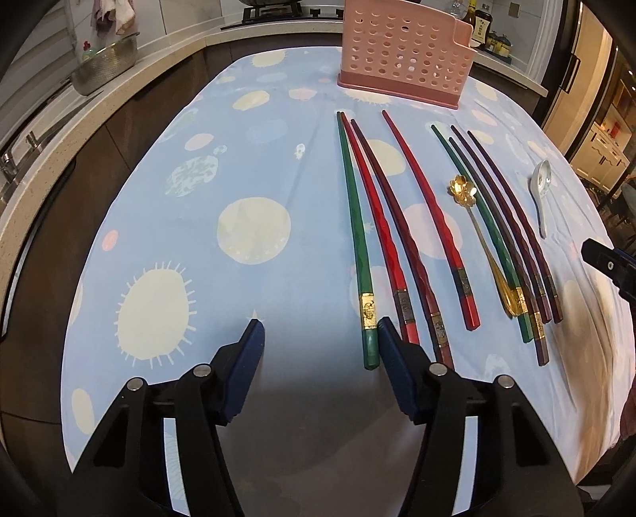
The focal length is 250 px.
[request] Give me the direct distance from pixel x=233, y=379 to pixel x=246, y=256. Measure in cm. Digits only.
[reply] 8.2
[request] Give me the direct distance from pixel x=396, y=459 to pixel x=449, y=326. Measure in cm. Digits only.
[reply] 8.1
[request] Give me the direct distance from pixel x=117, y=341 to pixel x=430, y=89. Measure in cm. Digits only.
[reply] 43.4
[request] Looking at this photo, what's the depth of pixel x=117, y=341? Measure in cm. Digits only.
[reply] 11.2
